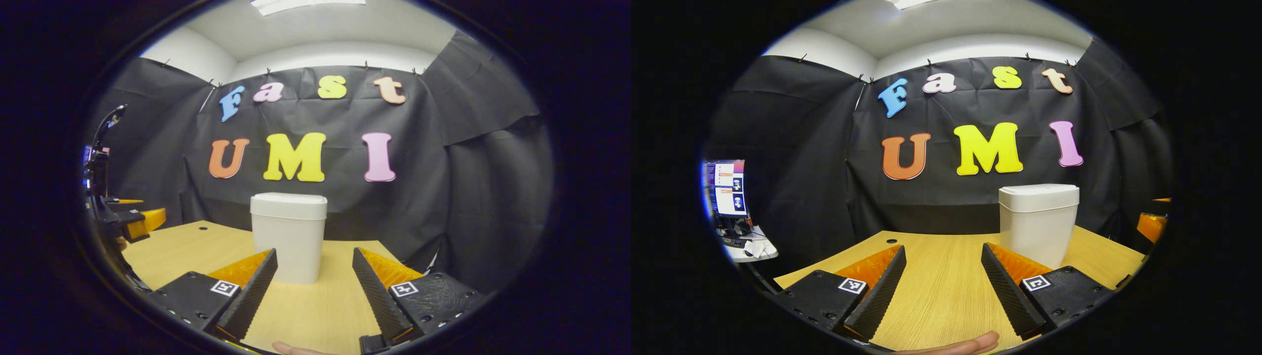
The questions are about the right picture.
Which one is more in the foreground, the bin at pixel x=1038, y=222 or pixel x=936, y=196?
bin at pixel x=1038, y=222

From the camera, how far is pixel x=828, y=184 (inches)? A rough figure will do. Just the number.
28

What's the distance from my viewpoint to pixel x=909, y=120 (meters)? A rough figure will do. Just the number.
0.86

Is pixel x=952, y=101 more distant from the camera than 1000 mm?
No

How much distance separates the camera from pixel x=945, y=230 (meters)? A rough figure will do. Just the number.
0.77

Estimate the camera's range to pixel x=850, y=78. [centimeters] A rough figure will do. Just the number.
78

